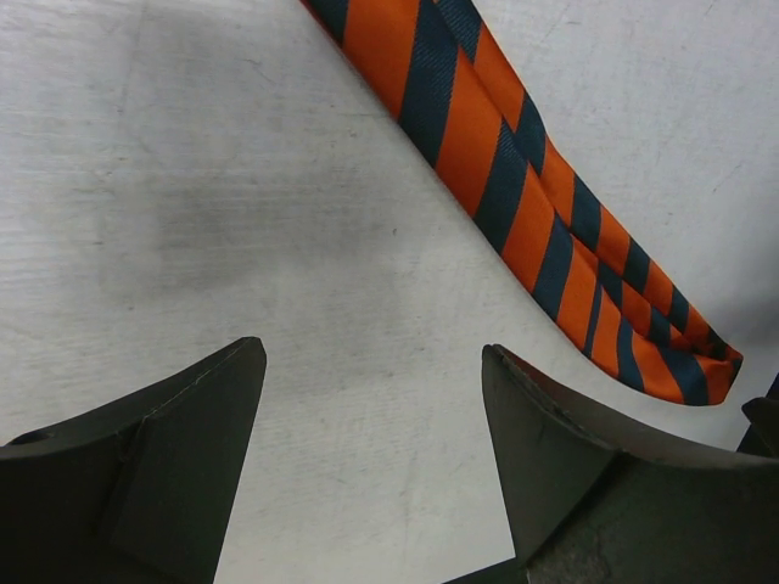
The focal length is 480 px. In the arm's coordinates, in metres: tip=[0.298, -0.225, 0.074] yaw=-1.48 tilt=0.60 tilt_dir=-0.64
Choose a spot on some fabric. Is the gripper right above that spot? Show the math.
Fabric: at (429, 55)
Where the gripper would land: (316, 280)
Gap right in the picture ≈ 0.044 m
Gap up in the picture ≈ 0.084 m
Picture right, in the arm's axes = (cos(yaw), sin(yaw)) = (cos(-1.48), sin(-1.48)) = (0.091, -0.996)
Picture up, in the arm's axes = (-sin(yaw), cos(yaw)) = (0.996, 0.091)
Move = gap right × picture right + gap up × picture up = 0.044 × (0.091, -0.996) + 0.084 × (0.996, 0.091) = (0.088, -0.036) m
Target = tip + move = (0.298, -0.225) + (0.088, -0.036) = (0.386, -0.261) m
Distance to move = √(0.088² + (-0.036)²) = 0.095 m
Lined up (within 0.02 m)? 0.095 ≥ 0.02, so no
